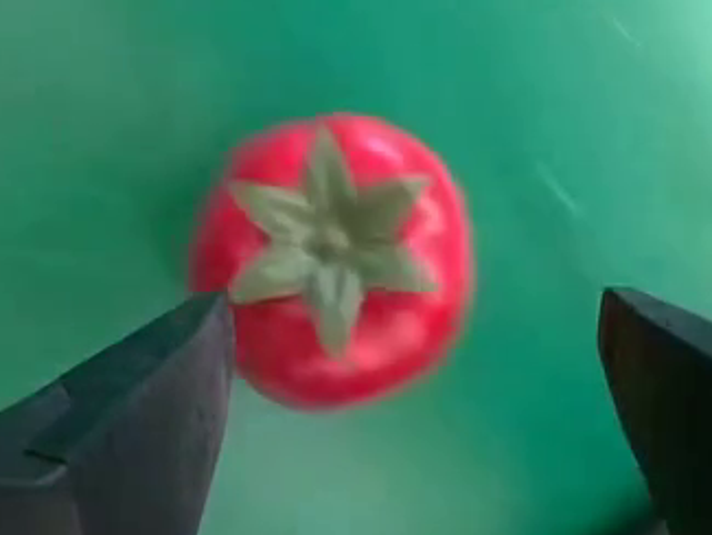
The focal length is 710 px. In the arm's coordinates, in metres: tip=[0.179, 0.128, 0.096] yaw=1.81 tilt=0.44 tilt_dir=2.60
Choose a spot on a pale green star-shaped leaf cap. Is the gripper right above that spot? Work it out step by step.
Pale green star-shaped leaf cap: at (334, 257)
Where the gripper would land: (374, 281)
Error right in the image ≈ -0.007 m
Error up in the image ≈ 0.004 m
Image right, in the arm's axes = (cos(yaw), sin(yaw)) = (cos(1.81), sin(1.81)) = (-0.237, 0.972)
Image up, in the arm's axes = (-sin(yaw), cos(yaw)) = (-0.972, -0.237)
Move = error right · image right + error up · image up = -0.007 · (-0.237, 0.972) + 0.004 · (-0.972, -0.237) = (-0.002, -0.008) m
Goal = tip + move = (0.179, 0.128) + (-0.002, -0.008) = (0.177, 0.120) m
Distance to move = √((-0.002)² + (-0.008)²) = 0.008 m
Lined up (within 0.02 m)? 0.008 < 0.02, so yes
